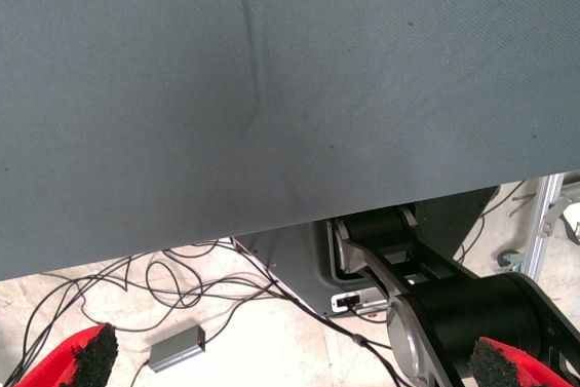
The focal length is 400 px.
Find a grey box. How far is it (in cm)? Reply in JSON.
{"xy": [186, 344], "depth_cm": 141.4}
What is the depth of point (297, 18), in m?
0.169
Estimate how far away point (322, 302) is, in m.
1.008
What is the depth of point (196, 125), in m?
0.190
